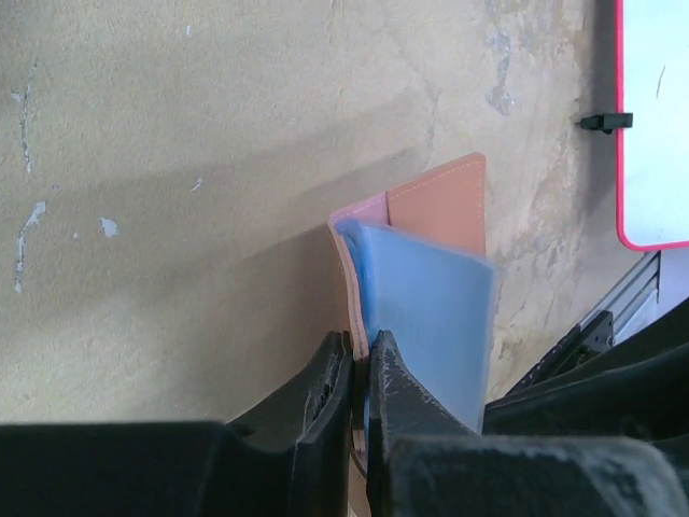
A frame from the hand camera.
What's the range from the camera to the spot at pixel [364, 208] (cm)? 18.5 cm.
Which is nearer to us in this shot, the spot at pixel [93, 125] or the spot at pixel [557, 52]? The spot at pixel [93, 125].
Tell me the distance from the viewpoint to the spot at pixel [174, 210]. (in cm) 19.0 cm.
depth from camera for the spot at pixel [673, 304]
(in cm) 63.1 cm.
Answer this for the image: the spot at pixel [95, 149] closer to the camera than the spot at pixel [264, 327]? Yes.
